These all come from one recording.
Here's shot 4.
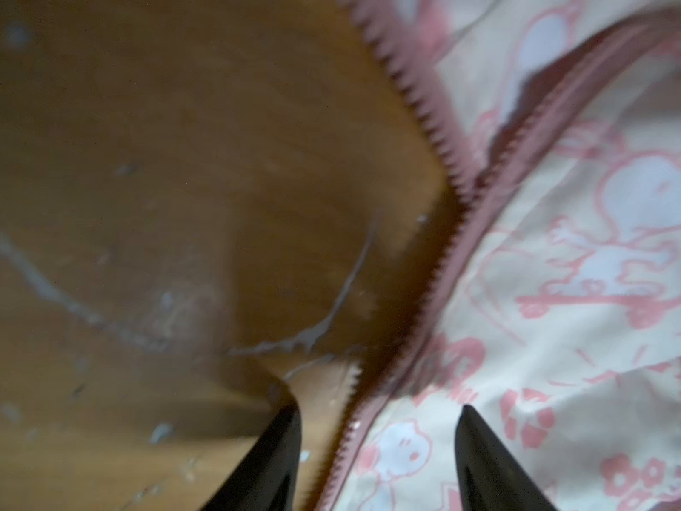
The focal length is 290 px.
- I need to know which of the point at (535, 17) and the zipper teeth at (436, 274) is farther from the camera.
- the zipper teeth at (436, 274)
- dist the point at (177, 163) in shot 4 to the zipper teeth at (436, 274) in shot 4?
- around 7.6 cm
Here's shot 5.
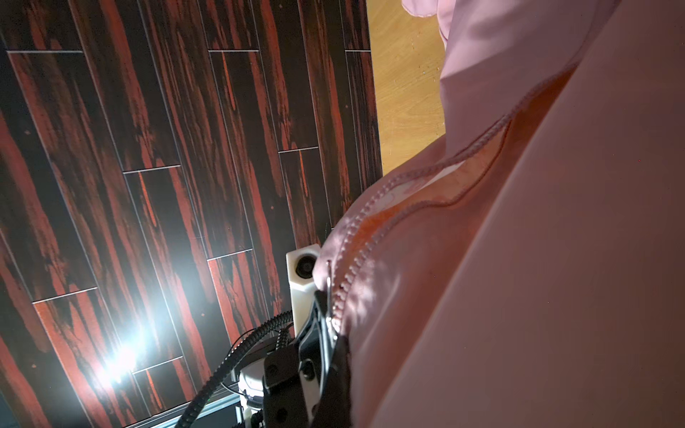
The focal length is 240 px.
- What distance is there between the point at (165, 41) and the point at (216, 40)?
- around 10.2 cm
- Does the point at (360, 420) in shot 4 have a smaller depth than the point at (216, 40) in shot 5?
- yes
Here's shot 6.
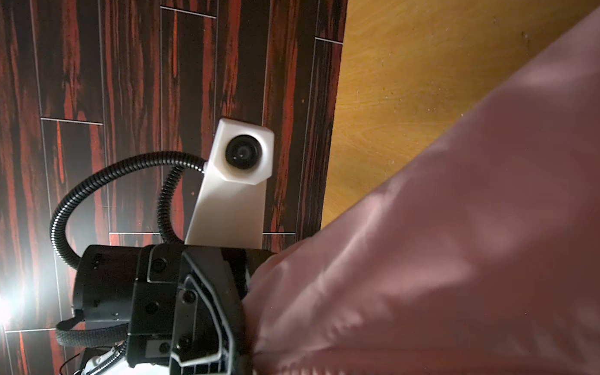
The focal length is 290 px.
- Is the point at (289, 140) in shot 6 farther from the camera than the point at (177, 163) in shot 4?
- yes
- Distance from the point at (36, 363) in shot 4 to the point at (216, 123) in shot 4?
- around 7.3 cm
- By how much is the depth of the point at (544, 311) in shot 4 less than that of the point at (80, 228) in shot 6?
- 53.2 cm
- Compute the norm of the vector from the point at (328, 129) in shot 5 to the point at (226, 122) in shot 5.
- around 25.9 cm
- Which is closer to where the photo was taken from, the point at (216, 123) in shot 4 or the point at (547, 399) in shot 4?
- the point at (216, 123) in shot 4
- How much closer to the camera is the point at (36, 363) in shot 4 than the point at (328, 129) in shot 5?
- 59.0 cm
